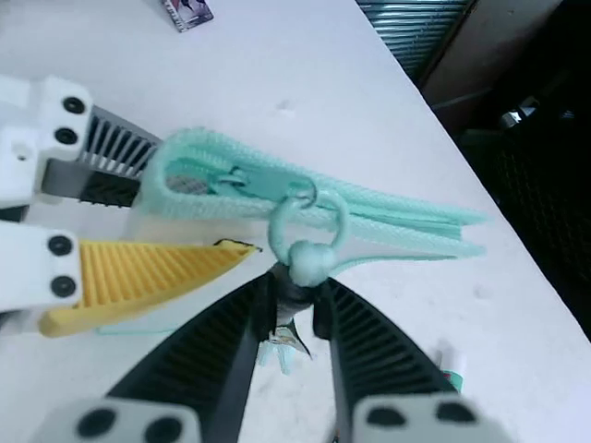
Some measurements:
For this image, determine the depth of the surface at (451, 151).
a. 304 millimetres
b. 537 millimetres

b. 537 millimetres

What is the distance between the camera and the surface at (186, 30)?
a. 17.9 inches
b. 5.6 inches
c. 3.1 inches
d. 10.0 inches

a. 17.9 inches

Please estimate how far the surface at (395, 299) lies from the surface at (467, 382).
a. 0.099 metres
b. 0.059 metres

a. 0.099 metres

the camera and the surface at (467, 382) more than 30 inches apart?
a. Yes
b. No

b. No

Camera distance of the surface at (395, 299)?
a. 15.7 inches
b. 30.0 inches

a. 15.7 inches

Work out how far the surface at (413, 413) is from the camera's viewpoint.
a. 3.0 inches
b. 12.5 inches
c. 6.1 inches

a. 3.0 inches

